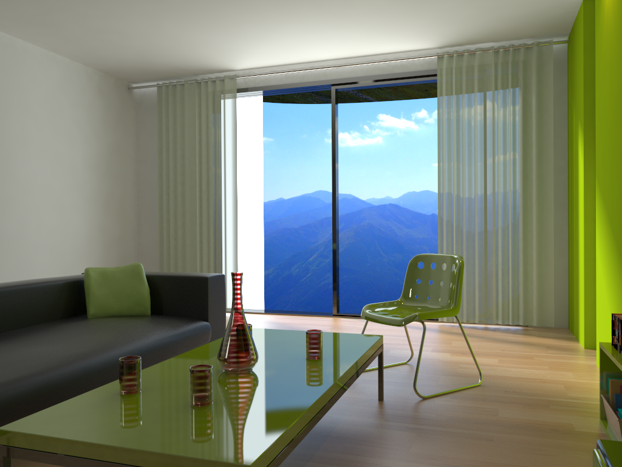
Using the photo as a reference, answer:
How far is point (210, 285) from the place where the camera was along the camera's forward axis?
3505 mm

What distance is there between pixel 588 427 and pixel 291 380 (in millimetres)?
1454

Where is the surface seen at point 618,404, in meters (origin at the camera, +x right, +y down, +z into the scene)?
(1.37, 0.76, 2.40)

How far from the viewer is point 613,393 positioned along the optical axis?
2.43m

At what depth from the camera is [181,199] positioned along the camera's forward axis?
607cm

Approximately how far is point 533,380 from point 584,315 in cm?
114

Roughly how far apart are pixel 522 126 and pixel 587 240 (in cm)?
134

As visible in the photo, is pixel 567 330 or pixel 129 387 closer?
pixel 129 387

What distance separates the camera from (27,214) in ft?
16.0

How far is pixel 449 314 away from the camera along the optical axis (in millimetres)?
3109

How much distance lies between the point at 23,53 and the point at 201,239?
2466 mm

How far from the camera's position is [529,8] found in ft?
13.9

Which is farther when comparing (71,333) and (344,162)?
(344,162)

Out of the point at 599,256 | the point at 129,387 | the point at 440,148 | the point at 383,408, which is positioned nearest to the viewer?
the point at 129,387

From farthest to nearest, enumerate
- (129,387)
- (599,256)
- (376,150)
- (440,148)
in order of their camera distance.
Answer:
(376,150) → (440,148) → (599,256) → (129,387)

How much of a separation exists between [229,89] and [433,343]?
3.44 meters

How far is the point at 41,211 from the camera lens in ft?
16.5

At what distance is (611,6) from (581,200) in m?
1.54

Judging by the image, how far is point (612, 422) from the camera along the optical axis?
232 cm

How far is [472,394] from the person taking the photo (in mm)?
2971

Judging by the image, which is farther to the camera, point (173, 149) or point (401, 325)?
point (173, 149)

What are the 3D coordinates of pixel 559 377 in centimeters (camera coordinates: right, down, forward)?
(152, 88, 331)

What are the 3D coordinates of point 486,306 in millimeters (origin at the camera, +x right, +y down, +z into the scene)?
(1642, 684, 5031)
